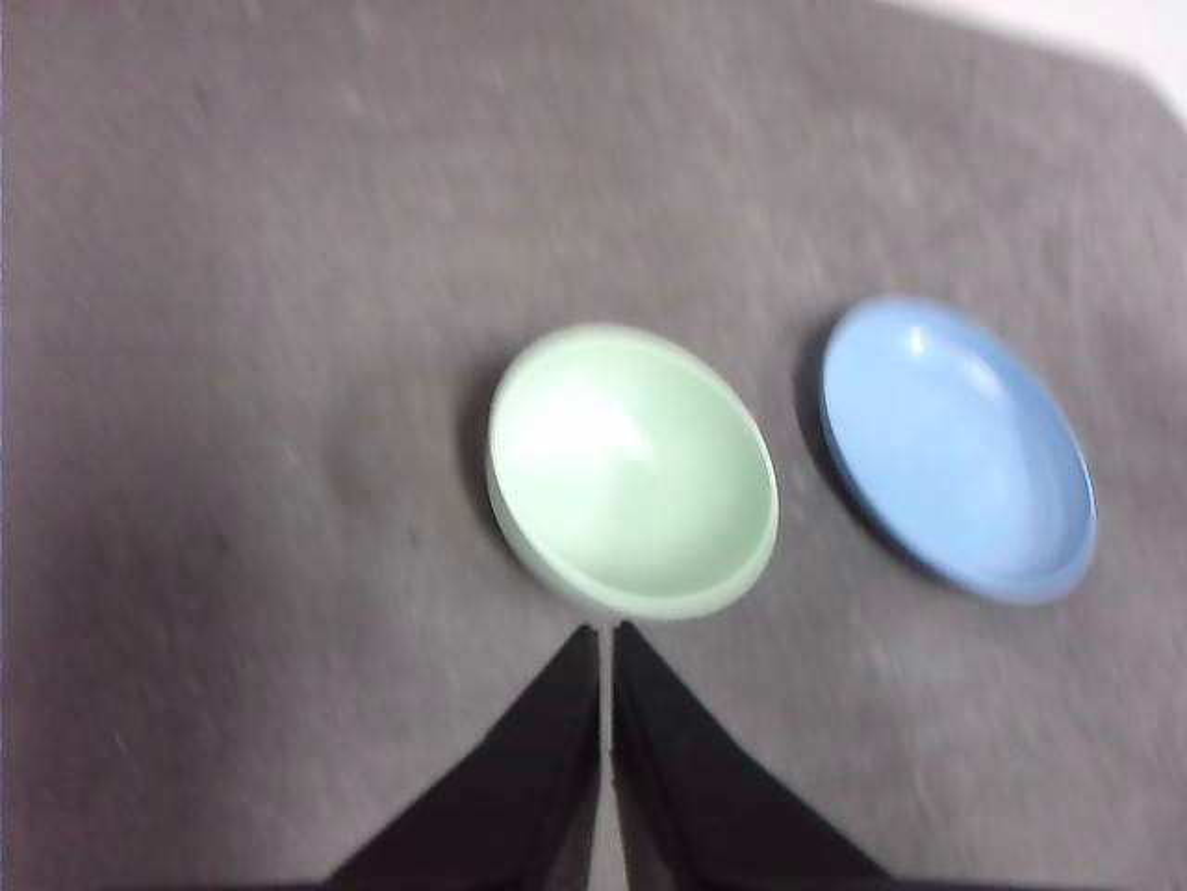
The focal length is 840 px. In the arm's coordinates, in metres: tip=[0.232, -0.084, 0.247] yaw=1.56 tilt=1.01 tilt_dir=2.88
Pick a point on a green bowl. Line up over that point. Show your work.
Green bowl: at (633, 474)
Going straight down, the gripper lands at: (373, 877)
Error right in the image: about 0.095 m
Error up in the image: about 0.181 m
Image right, in the arm's axes = (cos(yaw), sin(yaw)) = (cos(1.56), sin(1.56)) = (0.011, 1.000)
Image up, in the arm's axes = (-sin(yaw), cos(yaw)) = (-1.000, 0.011)
Move = error right * image right + error up * image up = 0.095 * (0.011, 1.000) + 0.181 * (-1.000, 0.011) = (-0.180, 0.097) m
New position = tip + move = (0.232, -0.084) + (-0.180, 0.097) = (0.052, 0.013) m
Distance to move = sqrt((-0.180)^2 + 0.097^2) = 0.204 m
Already lined up (within 0.02 m)? 0.204 >= 0.02, so no
